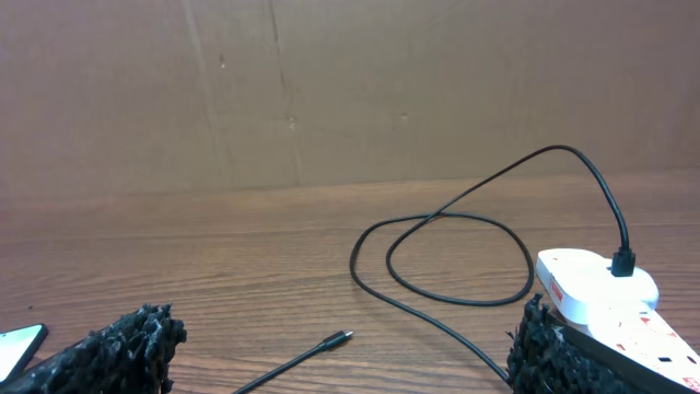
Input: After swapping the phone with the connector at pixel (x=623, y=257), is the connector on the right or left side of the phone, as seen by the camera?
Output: Left.
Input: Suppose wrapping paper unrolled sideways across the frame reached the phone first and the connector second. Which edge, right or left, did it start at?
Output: Left.
